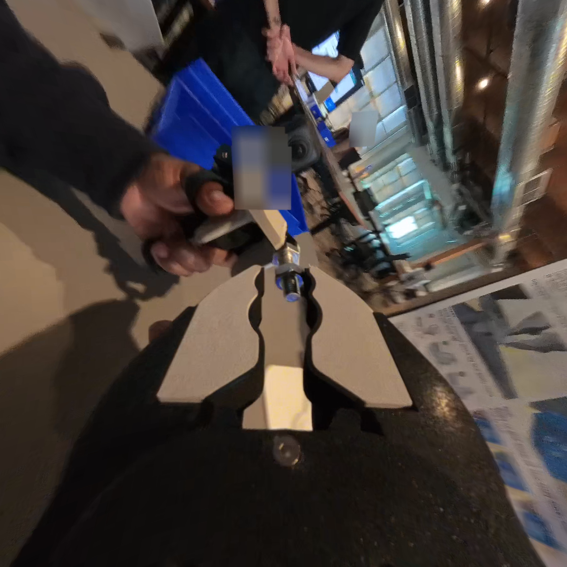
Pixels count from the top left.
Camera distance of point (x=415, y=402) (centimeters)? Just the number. 6.4
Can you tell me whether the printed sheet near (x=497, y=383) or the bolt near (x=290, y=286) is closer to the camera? bolt
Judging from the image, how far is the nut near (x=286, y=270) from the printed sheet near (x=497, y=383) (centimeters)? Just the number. 33.8
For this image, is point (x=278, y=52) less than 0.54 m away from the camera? no
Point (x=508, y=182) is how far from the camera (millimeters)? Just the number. 3540
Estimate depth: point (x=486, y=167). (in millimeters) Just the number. 4532
